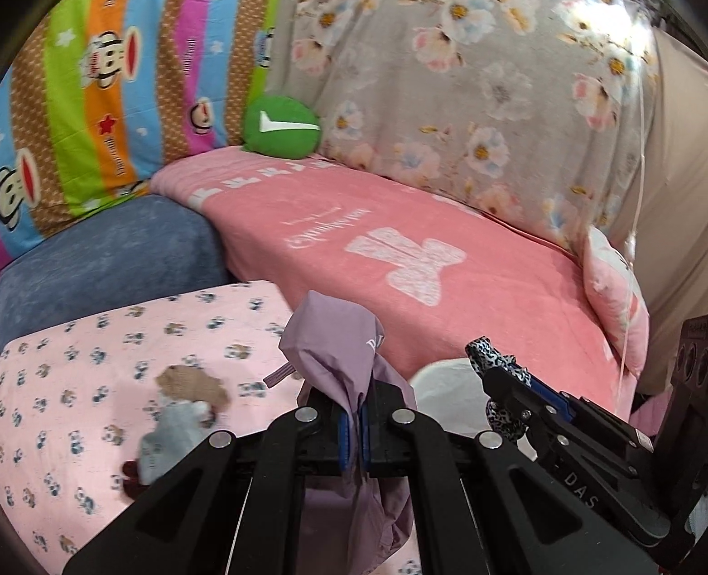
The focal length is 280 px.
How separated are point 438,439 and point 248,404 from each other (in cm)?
30.6

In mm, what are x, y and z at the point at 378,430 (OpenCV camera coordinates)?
(8, 44, 78)

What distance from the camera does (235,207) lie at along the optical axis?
635mm

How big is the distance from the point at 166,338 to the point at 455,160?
99.0cm

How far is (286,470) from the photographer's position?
5.7 centimetres

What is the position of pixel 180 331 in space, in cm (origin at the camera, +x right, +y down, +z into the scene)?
(-27.0, 6.7, 36.9)

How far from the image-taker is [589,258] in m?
0.594

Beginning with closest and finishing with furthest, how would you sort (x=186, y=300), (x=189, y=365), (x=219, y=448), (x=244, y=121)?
(x=219, y=448) → (x=189, y=365) → (x=186, y=300) → (x=244, y=121)

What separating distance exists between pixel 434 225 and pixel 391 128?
1.580 feet

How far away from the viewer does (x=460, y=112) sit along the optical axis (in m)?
0.767

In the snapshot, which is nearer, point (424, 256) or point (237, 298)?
point (237, 298)

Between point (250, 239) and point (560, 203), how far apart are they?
3.196ft

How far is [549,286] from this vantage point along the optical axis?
1.992ft

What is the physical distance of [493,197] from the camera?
2.867ft

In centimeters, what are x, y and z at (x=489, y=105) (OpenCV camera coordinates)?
(44.7, -60.8, 69.9)

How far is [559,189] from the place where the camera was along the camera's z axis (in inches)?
28.17

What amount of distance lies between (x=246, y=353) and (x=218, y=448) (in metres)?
0.334

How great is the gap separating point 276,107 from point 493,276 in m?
1.075

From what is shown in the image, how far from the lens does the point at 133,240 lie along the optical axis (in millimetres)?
545

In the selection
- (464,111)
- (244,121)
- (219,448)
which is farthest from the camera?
(244,121)

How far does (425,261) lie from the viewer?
58.8 centimetres

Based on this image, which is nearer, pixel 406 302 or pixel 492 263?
pixel 406 302
